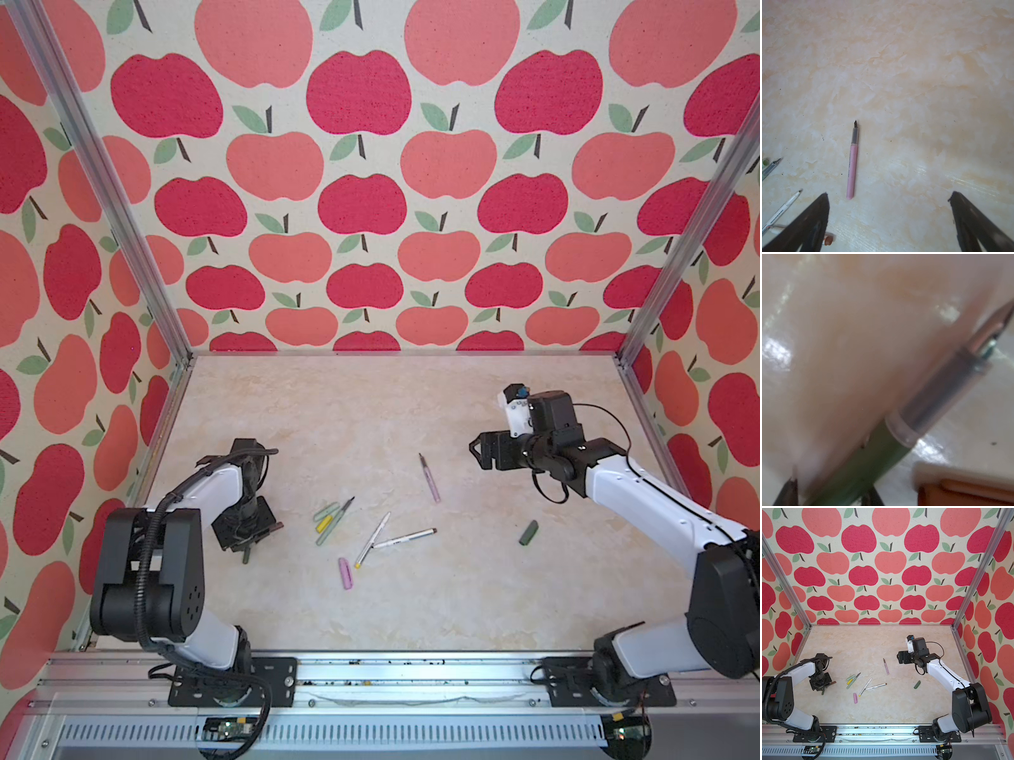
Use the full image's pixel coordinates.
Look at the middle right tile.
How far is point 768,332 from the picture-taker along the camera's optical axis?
6.8 centimetres

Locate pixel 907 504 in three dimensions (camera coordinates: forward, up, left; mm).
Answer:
(105, -44, -6)

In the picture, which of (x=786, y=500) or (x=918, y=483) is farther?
(x=918, y=483)

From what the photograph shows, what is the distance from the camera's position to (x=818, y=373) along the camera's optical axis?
0.250 ft

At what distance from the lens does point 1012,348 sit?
0.079 meters

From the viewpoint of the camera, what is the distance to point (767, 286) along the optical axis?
62mm

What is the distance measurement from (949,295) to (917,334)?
0.013 m

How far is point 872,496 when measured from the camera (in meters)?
0.087

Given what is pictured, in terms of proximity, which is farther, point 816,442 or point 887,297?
point 816,442

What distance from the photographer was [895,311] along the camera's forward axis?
7.0cm

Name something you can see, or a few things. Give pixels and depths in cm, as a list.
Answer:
- dark green pen [862, 468]: 9.0 cm

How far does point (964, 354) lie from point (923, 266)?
0.027m

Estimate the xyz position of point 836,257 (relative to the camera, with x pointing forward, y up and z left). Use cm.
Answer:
(6.1, 3.1, 1.4)

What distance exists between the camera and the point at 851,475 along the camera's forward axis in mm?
92

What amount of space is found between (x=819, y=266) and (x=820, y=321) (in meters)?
0.015

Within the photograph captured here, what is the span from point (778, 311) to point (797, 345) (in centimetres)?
1.1

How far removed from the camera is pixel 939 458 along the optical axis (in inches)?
3.76
